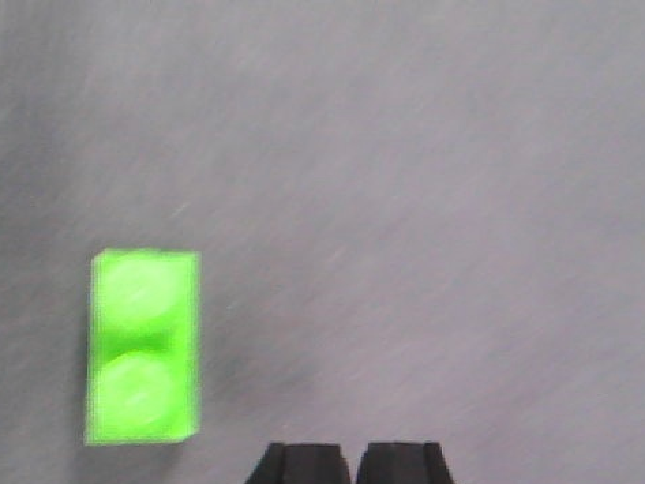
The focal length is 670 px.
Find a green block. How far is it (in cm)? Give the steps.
Location: (143, 346)
Endpoints: (142, 250), (142, 442)
Size in pixels = 442 - 250 = 192 px
Actual size ≈ 6.2 cm
Depth = focal length · actual size / size in pixels = 670 · 6.2 / 192 = 21.6 cm
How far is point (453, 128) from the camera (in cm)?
29.7
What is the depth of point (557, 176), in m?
0.307
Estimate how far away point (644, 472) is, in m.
0.302
